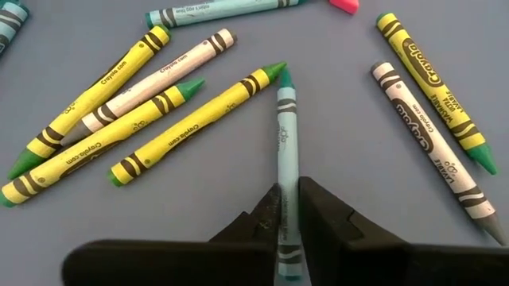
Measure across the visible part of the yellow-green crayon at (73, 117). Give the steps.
Actual span ≈ 9.2 cm
Edge pixels: (9, 178), (167, 29)
Span in the image = sqrt((167 - 9)^2 + (178 - 29)^2) = 217 px
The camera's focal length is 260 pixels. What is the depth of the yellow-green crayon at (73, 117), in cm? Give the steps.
Distance = focal length * actual span / span in the image = 260 * 9.2 / 217 = 11.0 cm
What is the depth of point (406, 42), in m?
0.124
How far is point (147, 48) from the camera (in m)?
0.120
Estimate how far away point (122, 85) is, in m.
0.118
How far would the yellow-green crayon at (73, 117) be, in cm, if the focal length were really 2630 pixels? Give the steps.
Distance = focal length * actual span / span in the image = 2630 * 9.2 / 217 = 111.5 cm
